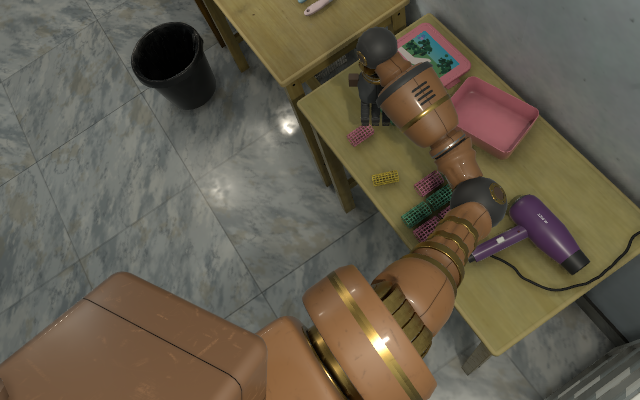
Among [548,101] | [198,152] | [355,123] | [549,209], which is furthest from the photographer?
[198,152]

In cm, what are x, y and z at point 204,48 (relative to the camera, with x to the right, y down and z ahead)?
(-56.8, -74.5, 254.3)

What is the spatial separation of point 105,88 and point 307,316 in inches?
61.20

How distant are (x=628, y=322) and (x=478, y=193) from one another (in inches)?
38.68

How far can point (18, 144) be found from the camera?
2549mm

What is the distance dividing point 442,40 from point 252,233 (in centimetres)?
111.6

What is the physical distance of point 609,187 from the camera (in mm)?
1145

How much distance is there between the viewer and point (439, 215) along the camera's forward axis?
118.6cm

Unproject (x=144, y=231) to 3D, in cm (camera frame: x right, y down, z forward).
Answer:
(-75.5, 13.5, 222.5)

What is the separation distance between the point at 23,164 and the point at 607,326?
8.409ft

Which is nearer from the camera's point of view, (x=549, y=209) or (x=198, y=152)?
(x=549, y=209)

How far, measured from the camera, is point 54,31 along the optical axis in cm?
279.8

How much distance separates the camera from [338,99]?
1369 millimetres

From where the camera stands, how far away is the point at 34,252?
2.295m

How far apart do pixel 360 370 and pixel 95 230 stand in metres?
1.977

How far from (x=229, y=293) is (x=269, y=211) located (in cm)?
36.8

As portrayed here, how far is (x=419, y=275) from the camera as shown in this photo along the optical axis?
70.9 cm

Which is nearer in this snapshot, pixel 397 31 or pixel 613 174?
pixel 613 174

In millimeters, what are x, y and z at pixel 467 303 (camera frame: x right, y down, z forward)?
(317, 223, 1112)

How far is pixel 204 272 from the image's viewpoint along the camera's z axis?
209.8cm

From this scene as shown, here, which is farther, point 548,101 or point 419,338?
point 548,101

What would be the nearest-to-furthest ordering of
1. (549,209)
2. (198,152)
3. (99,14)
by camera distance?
1. (549,209)
2. (198,152)
3. (99,14)

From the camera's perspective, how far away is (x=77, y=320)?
391 millimetres
